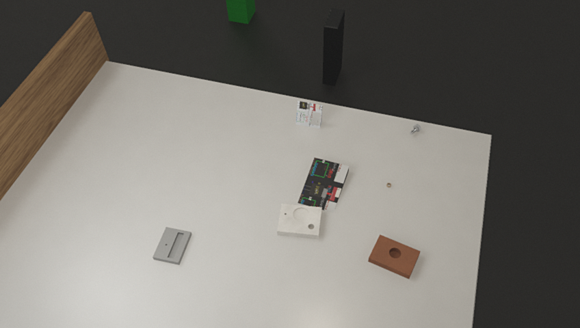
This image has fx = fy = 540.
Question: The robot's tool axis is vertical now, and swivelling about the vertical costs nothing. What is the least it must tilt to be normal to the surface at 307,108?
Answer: 70°

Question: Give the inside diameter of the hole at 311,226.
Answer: 13 millimetres

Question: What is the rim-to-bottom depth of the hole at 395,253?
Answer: 14 millimetres

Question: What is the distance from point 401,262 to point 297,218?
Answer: 228 millimetres

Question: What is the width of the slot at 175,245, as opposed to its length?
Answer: 13 millimetres

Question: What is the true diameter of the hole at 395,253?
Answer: 24 millimetres

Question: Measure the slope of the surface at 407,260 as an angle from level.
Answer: 0°

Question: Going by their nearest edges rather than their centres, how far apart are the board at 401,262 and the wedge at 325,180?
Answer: 110 millimetres

